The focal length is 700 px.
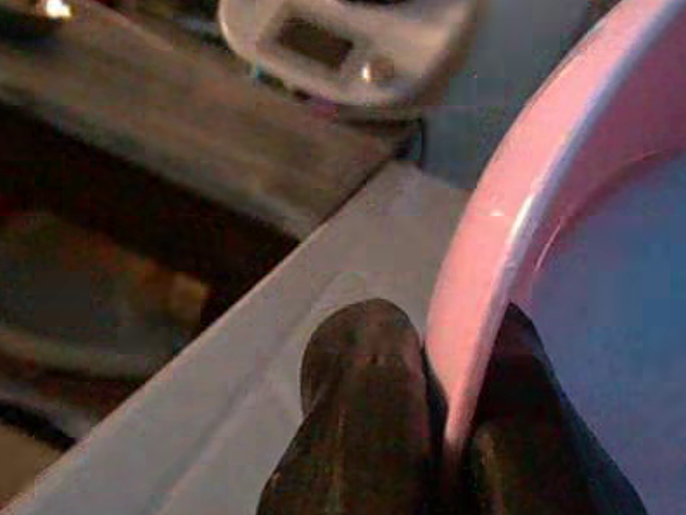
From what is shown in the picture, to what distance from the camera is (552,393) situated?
68 mm

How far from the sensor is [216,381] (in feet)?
0.874

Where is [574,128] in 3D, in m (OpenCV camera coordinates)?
(0.022, -0.012, 0.066)

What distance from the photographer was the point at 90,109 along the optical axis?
56.2cm

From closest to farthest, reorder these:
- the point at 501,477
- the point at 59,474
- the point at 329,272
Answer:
the point at 501,477 → the point at 59,474 → the point at 329,272

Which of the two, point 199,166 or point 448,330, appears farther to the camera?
point 199,166

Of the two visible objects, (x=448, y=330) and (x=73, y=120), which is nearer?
(x=448, y=330)

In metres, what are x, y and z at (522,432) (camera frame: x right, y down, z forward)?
(0.017, 0.016, 0.064)

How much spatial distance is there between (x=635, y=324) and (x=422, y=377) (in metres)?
0.066

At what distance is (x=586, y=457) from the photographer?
2.46 inches

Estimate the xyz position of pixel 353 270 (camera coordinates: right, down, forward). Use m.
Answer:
(0.007, 0.008, 0.433)

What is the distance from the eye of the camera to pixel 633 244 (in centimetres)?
12.1

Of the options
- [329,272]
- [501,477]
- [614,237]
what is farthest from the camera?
[329,272]

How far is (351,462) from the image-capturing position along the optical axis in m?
0.062

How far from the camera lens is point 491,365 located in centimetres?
7.2

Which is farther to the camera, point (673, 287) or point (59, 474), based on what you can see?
point (59, 474)

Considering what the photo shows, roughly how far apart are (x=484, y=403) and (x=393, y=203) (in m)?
0.621

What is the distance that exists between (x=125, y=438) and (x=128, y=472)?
1.7 cm

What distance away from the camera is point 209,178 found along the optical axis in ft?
1.714

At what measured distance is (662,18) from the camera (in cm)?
6.4

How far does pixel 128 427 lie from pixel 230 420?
36mm

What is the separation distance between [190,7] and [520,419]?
0.945 m
